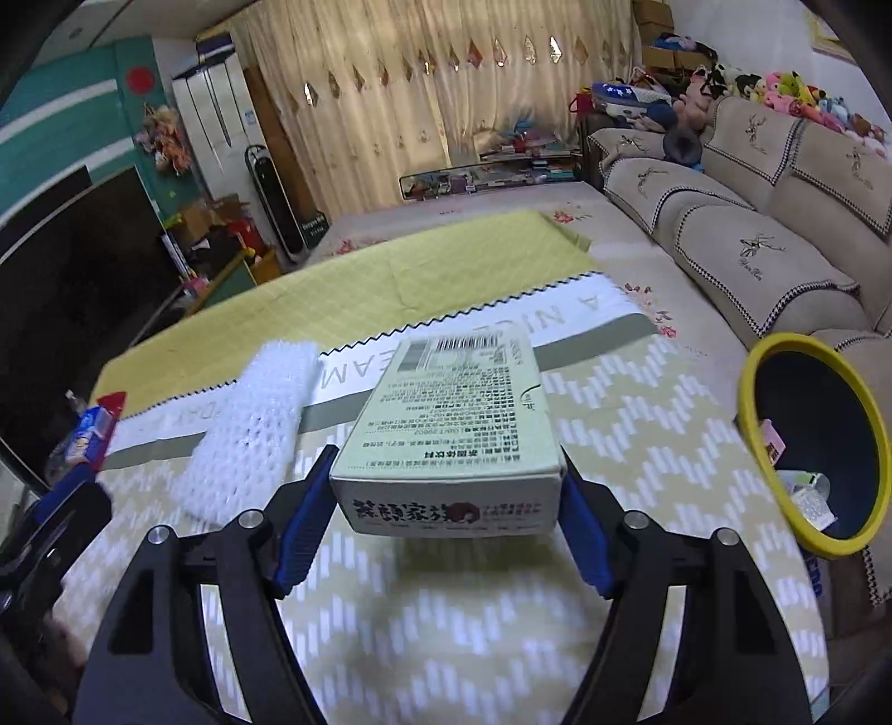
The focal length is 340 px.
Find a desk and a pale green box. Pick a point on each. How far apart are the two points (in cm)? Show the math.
Desk: pixel (502, 625), depth ≈ 11.4 cm
Pale green box: pixel (452, 430), depth ≈ 11.1 cm
Difference in the image plane ≈ 9.2 cm
Depth difference = 11.4 - 11.1 = 0.3 cm
Distance = √(difference in the image plane² + depth difference²) = √(9.2² + 0.3²) = 9.2 cm
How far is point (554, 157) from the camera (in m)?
2.022
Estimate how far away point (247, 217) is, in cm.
198.5
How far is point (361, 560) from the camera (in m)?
0.146
